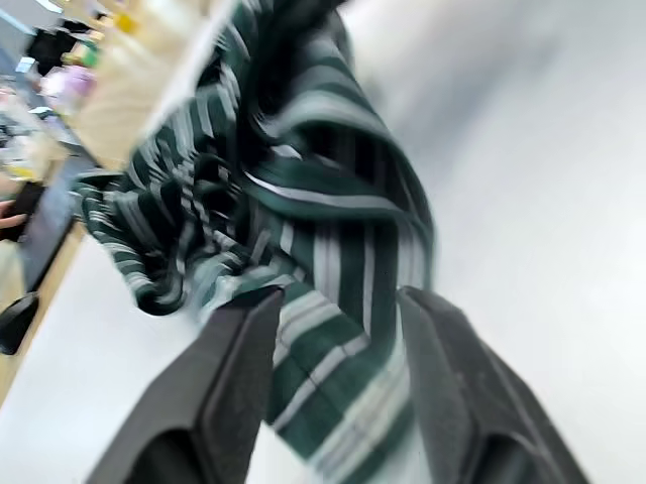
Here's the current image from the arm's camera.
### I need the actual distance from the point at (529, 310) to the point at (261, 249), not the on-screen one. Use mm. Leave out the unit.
120

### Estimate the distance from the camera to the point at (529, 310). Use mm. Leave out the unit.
108

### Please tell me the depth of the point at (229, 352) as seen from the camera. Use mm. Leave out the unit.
64

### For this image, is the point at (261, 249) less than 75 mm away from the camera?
no

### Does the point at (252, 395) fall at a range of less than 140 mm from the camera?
yes

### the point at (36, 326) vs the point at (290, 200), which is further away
point at (36, 326)

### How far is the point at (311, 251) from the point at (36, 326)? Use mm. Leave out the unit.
458

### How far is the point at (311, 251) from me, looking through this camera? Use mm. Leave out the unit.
139

